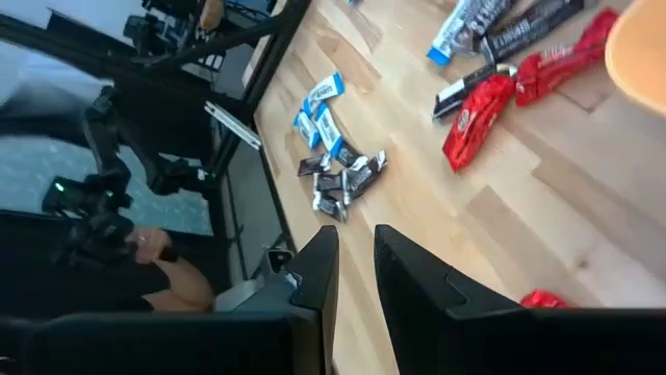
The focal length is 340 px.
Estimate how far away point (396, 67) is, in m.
0.359
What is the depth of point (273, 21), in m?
0.581
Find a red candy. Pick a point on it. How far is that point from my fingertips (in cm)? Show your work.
Where the fingertips would meet: at (364, 243), depth ≈ 10.9 cm
Red candy: at (484, 104), depth ≈ 27.2 cm
Forward = object depth − fingertip depth = 27.2 − 10.9 = 16.3 cm
Right of the fingertips ≈ 11.3 cm
Down from the fingertips ≈ -8.4 cm
Distance = √(forward² + right² + down²) = √(16.3² + 11.3² + (-8.4)²) = 21.5 cm
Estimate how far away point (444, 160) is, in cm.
29.6
